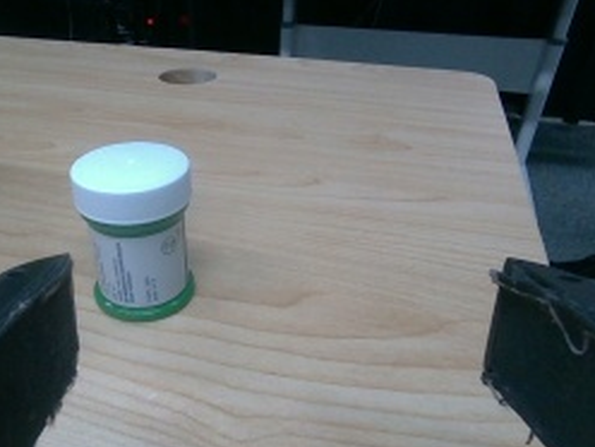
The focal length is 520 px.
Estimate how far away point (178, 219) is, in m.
0.180
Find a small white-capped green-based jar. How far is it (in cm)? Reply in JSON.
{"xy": [133, 174], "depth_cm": 17.1}
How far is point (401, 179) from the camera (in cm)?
28.7
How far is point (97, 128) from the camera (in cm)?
34.9
